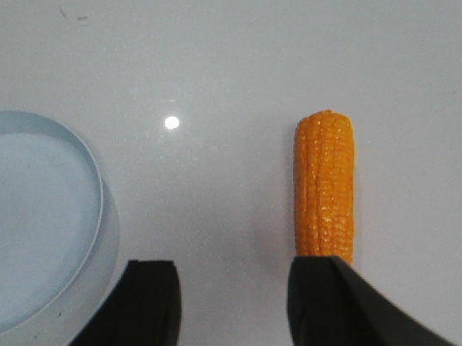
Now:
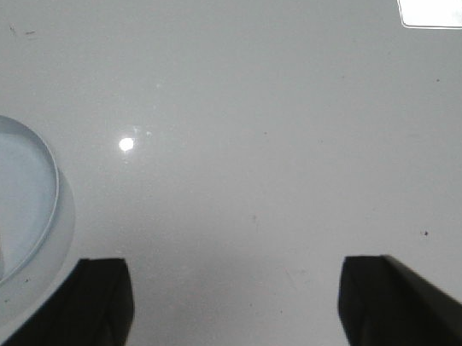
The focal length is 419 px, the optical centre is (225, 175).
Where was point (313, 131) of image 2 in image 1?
[413, 159]
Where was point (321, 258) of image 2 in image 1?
hidden
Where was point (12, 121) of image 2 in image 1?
[56, 122]
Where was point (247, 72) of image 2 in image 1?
[331, 77]
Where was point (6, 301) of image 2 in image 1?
[36, 338]
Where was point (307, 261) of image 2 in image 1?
hidden
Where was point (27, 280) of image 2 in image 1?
[61, 316]
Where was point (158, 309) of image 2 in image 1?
out of view
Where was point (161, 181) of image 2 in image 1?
[221, 207]
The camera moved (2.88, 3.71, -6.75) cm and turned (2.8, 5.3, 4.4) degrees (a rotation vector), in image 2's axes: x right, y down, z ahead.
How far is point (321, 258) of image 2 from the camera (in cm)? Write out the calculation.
In image 1: hidden, so can't triangulate
Depth by eye ≈ 36.0 cm
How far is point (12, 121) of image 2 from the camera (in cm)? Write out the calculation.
In image 1: (56, 122)
Lens distortion: small
Without the rotation = (56, 122) rotated by (-2.8, -5.3, -4.4) degrees = (7, 156)
Parallax in y = 156 - 121 = 35 px
Pixels from centre = 156 - 175 = -19 px
Depth = (focal length · move down - pixels from centre · move ahead) / parallax = (419 · 3.71 - (-19) · (-6.75)) / 35 = (1554.49 - 128.25) / 35 = 1426.24 / 35 = 40.7 cm
